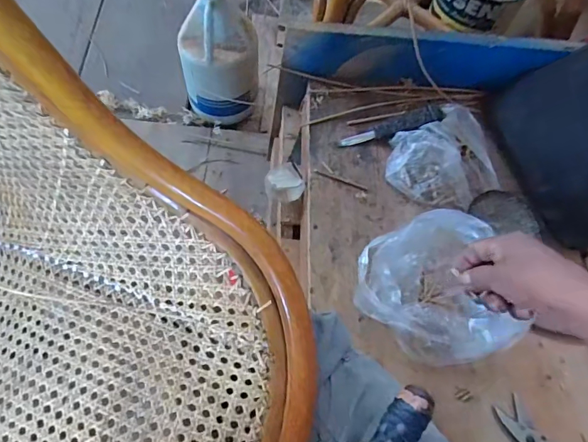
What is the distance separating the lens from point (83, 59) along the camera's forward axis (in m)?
0.970

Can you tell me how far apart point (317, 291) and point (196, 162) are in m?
0.483

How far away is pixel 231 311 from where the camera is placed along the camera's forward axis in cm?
37.3

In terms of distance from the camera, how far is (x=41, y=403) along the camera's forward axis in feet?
1.233

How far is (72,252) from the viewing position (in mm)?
413

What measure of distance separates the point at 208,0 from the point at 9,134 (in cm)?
51.0

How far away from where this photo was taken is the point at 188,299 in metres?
0.381

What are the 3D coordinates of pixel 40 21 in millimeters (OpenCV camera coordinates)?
(-608, -479, 979)

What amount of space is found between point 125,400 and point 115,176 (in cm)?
19.6

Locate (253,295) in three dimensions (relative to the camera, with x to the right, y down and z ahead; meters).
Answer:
(-0.036, 0.065, 0.372)

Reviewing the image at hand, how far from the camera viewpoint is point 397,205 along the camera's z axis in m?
0.576

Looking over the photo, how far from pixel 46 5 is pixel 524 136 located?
1086 millimetres

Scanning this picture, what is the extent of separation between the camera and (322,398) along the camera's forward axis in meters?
0.368

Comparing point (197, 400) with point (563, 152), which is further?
point (563, 152)

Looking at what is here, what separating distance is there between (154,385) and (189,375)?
0.110 ft

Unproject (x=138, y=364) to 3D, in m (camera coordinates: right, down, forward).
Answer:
(-0.140, 0.129, 0.374)

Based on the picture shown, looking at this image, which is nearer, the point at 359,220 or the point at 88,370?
the point at 88,370

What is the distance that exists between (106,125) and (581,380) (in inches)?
22.29

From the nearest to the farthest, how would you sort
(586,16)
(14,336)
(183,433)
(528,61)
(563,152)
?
(183,433) → (14,336) → (563,152) → (528,61) → (586,16)

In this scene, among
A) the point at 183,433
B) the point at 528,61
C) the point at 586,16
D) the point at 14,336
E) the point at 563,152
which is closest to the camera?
the point at 183,433

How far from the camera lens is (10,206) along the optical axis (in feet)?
1.395

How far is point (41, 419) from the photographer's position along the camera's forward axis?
370mm

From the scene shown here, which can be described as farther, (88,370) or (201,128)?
(201,128)
